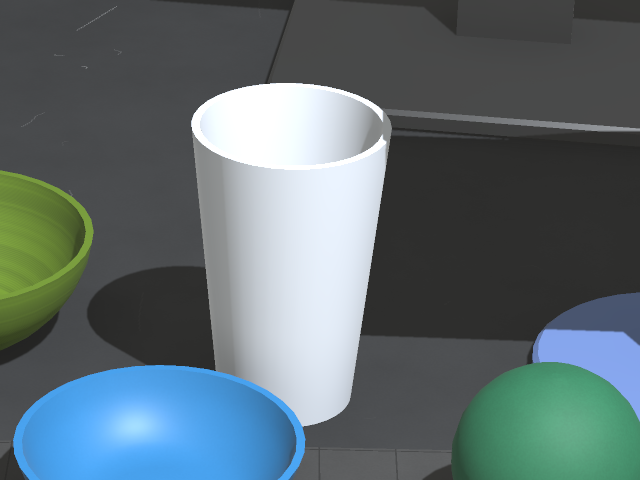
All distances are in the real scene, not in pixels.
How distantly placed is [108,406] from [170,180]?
0.715ft

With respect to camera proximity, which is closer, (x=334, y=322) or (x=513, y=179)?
(x=334, y=322)

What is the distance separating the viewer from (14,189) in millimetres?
1063

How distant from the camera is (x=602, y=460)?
2.865 feet

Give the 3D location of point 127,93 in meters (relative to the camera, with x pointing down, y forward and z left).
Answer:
(-0.068, 1.234, 0.089)

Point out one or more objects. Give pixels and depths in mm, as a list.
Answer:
- cup [290,235]: 934 mm

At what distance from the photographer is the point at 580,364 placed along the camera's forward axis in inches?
39.82

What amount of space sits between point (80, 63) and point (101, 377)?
13.27 inches

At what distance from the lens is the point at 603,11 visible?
1.311 m

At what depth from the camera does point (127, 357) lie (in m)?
1.022

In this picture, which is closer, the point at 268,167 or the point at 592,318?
the point at 268,167

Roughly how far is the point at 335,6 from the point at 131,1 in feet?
0.343

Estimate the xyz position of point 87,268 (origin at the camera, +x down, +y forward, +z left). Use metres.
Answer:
(0.012, 1.083, 0.095)

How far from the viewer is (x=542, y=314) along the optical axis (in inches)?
41.77

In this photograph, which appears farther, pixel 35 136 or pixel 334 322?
pixel 35 136

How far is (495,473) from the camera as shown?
0.877m

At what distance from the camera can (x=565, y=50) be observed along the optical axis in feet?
4.157

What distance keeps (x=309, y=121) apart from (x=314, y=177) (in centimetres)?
6.6
